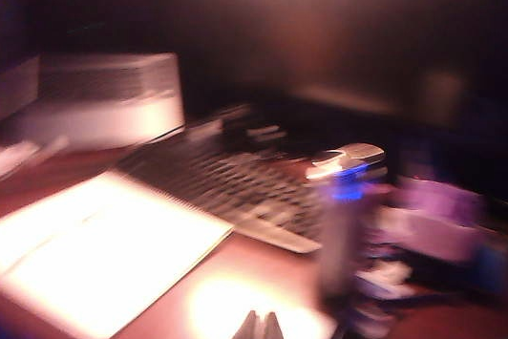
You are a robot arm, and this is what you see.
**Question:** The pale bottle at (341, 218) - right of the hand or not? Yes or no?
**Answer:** Yes.

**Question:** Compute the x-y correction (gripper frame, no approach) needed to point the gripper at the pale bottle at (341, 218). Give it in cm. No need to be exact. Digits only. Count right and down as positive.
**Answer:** 5, 26

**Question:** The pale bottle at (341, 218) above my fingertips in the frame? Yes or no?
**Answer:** Yes.

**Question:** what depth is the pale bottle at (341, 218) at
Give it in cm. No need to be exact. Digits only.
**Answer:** 53

